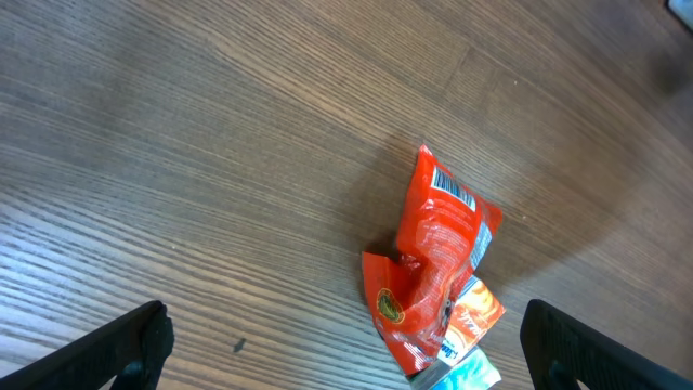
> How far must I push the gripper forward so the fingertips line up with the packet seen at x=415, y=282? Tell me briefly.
4.9 inches along the approach axis.
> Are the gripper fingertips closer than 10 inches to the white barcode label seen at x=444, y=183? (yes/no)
yes
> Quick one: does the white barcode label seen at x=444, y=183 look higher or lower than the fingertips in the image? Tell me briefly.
The white barcode label seen at x=444, y=183 is higher in the image.
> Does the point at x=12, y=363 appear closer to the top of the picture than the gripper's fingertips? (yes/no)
No.
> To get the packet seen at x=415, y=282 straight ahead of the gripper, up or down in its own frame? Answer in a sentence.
To aim directly at the packet seen at x=415, y=282, the end effector must shift, in its own frame, down.
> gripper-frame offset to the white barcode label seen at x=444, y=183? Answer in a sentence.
Shift 2.7 inches to the right, 1.2 inches down and 6.2 inches forward.
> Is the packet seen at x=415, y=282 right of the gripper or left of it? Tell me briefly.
Looks like right.
